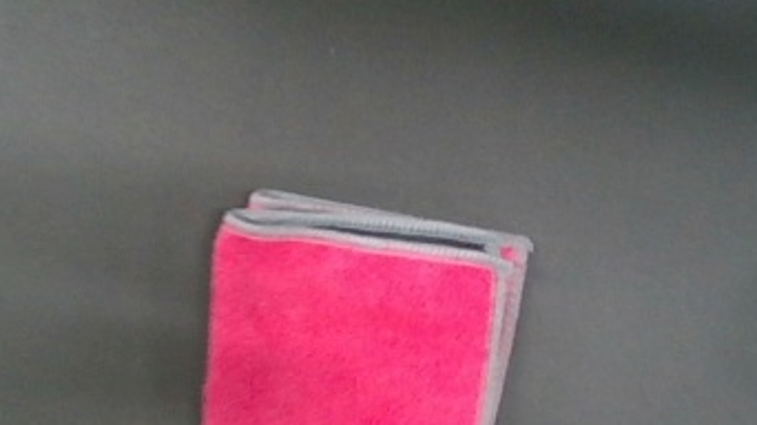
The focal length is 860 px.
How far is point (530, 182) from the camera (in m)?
0.35
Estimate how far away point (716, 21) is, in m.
0.33
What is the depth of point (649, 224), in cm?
34.5
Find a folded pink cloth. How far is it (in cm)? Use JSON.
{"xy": [359, 364], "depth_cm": 35.5}
